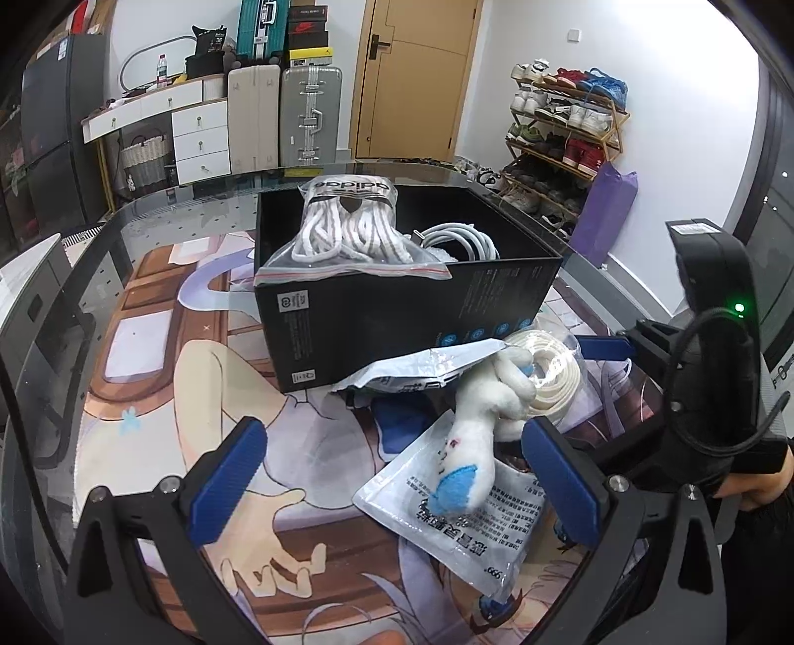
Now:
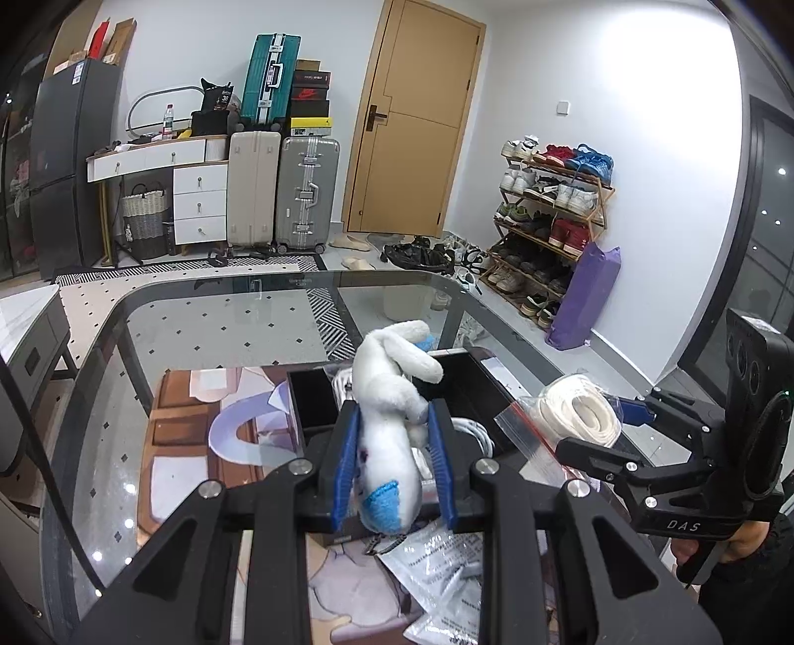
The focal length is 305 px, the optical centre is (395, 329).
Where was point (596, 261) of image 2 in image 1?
[612, 181]
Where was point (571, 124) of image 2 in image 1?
[583, 51]
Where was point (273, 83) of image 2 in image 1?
[268, 20]
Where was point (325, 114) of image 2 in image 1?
[325, 44]
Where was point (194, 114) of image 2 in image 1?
[188, 59]
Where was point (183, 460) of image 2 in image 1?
[148, 317]
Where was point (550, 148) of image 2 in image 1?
[560, 71]
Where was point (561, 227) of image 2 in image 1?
[575, 147]
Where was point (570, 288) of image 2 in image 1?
[585, 209]
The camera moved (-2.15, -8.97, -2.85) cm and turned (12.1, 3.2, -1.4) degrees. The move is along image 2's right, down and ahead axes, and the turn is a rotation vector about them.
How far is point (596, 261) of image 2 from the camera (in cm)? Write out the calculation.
In image 1: (612, 181)
Lens distortion: too large to triangulate
Estimated depth ≈ 115.5 cm
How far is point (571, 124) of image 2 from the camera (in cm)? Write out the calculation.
In image 1: (583, 51)
Lens distortion: too large to triangulate
Estimated depth ≈ 130.7 cm
